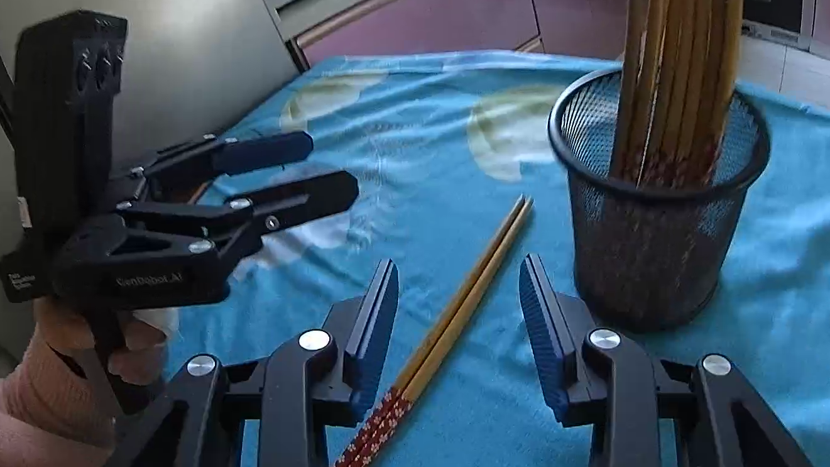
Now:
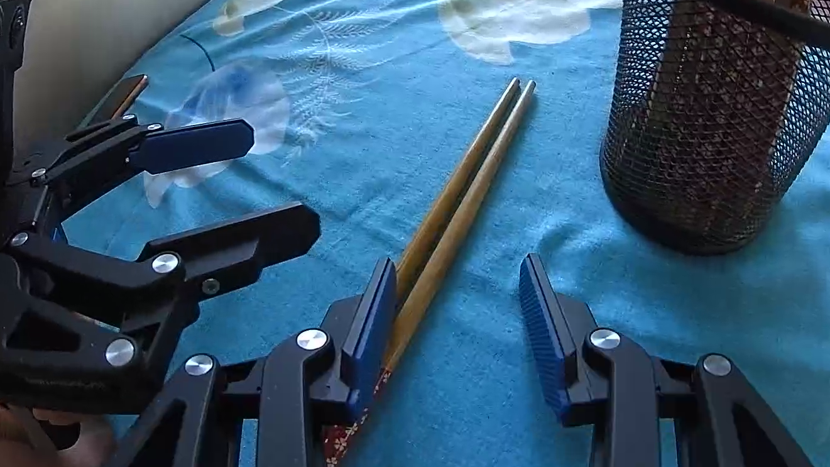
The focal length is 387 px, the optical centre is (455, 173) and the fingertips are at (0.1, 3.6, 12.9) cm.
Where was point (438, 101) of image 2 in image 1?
[461, 214]
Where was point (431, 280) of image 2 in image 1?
[444, 344]
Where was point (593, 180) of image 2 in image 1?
[567, 277]
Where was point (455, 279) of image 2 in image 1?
[463, 346]
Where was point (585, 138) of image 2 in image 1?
[565, 244]
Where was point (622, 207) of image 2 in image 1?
[584, 297]
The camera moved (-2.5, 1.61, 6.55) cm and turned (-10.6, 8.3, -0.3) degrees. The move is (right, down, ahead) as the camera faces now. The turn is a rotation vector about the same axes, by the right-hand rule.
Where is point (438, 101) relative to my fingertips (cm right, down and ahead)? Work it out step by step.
Match in image 1: (461, 214)
Lens distortion: small
With the camera's turn undone = (461, 214) rotated by (10.6, -8.3, 0.3) degrees = (405, 142)
Disparity in y = 142 - 101 = 41 px
Pixels from centre = 142 - 173 = -31 px
Depth = (focal length × move down - pixels from centre × move ahead) / disparity = (387 × 1.61 - (-31) × 6.55) / 41 = (623.07 - (-203.05)) / 41 = 826.12 / 41 = 20.1 cm
Right of the camera = (x - centre x) × depth / focal length = (438 - 455) × 20.1 / 387 = -0.9 cm
Down from the camera = (y - centre y) × depth / focal length = (101 - 173) × 20.1 / 387 = -3.7 cm
Offset = (right, down, depth) - fingertips = (-0.9, -3.7, 20.1) - (0.1, 3.6, 12.9) = (-1.0, -7.3, 7.2) cm
Would the fingertips close on that exact spot? no
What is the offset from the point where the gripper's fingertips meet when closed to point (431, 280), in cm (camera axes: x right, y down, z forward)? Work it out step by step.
Match in image 1: (444, 344)
Lens distortion: small
With the camera's turn undone = (444, 344) rotated by (10.6, -8.3, 0.3) degrees = (389, 266)
Disparity in x = 389 - 431 = -42 px
Pixels from centre = 389 - 455 = -66 px
Depth = (focal length × move right - pixels from centre × move ahead) / disparity = (387 × (-2.5) - (-66) × 6.55) / (-42) = (-967.5 - (-432.3)) / (-42) = -535.2 / (-42) = 12.7 cm
Right of the camera = (x - centre x) × depth / focal length = (431 - 455) × 12.7 / 387 = -0.8 cm
Down from the camera = (y - centre y) × depth / focal length = (280 - 173) × 12.7 / 387 = 3.5 cm
Offset = (right, down, depth) - fingertips = (-0.8, 3.5, 12.7) - (0.1, 3.6, 12.9) = (-0.9, -0.1, -0.2) cm
Would the fingertips close on that exact spot? yes
